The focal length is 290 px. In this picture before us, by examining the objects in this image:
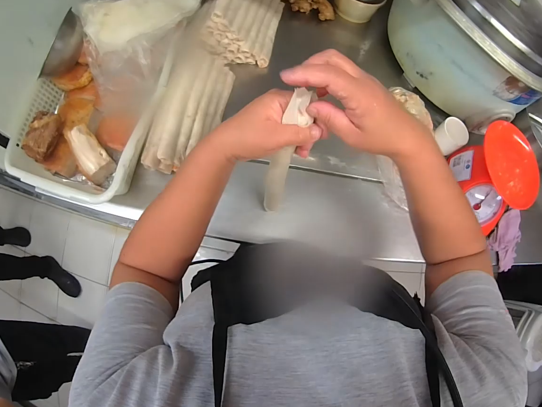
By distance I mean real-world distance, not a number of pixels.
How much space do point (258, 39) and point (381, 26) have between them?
324 mm

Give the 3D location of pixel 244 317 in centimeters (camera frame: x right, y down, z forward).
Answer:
(-2.1, 8.9, 21.3)

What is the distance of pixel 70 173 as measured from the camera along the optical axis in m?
0.450

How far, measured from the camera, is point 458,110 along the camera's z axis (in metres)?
0.501

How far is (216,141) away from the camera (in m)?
0.262

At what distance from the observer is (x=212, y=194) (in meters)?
0.295

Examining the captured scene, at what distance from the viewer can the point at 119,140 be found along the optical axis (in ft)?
1.449

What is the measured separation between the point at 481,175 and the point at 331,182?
0.300 metres

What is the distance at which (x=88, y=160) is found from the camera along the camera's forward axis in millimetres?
408

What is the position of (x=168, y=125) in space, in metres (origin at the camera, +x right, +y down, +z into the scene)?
(-0.163, -0.121, 0.427)

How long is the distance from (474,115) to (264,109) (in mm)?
500

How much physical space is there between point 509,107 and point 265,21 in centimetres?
55.5

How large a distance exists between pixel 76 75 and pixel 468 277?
68.1cm

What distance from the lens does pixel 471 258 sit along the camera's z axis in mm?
295

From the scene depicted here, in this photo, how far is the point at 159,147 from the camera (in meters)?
0.418

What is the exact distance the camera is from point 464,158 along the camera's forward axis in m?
0.477

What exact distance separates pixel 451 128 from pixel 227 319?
1.760ft

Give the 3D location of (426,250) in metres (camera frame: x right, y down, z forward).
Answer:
(0.191, 0.062, 0.318)
